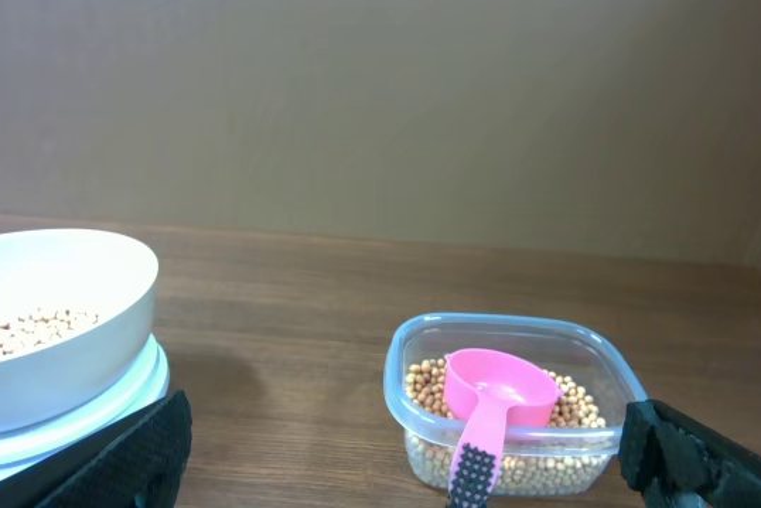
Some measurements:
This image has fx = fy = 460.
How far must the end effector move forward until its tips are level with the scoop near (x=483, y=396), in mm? I'd say 135 mm.
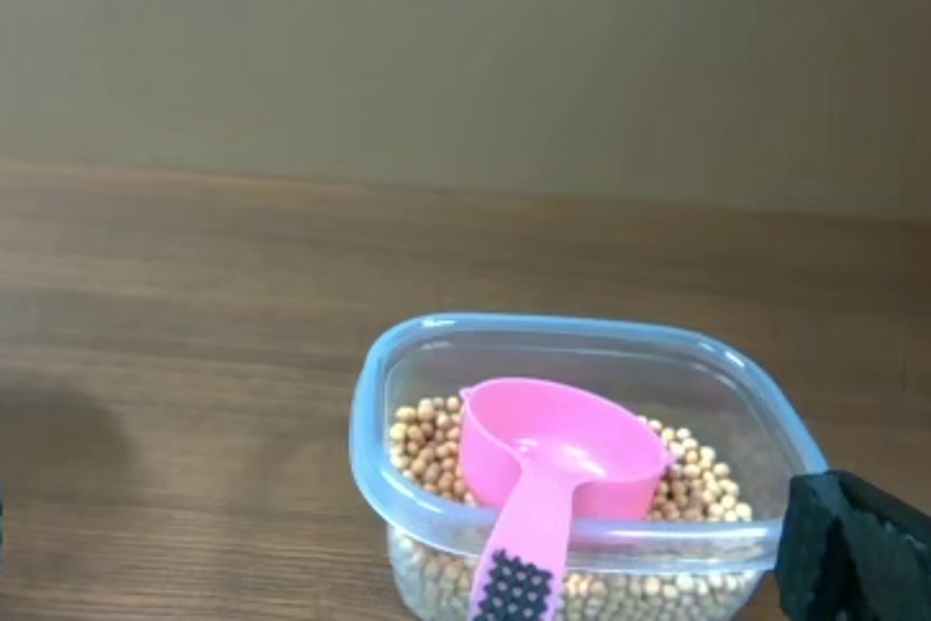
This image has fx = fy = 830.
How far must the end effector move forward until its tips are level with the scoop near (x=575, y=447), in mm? I'd say 181 mm.
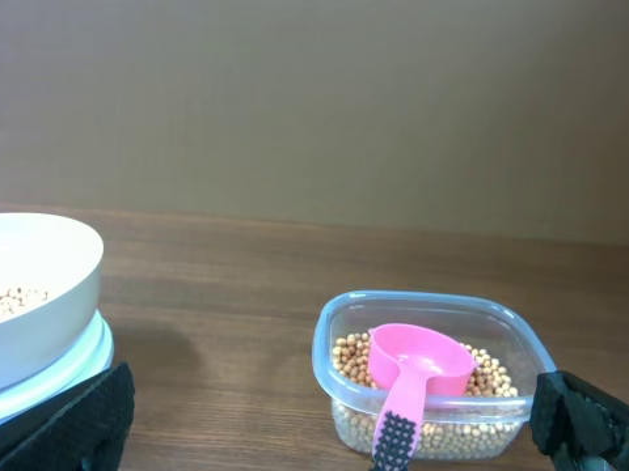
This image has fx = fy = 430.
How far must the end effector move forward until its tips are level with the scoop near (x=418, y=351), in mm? I'd say 186 mm.
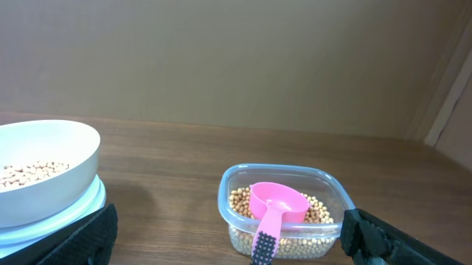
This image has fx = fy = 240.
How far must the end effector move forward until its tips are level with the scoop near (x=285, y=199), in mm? I'd say 182 mm.
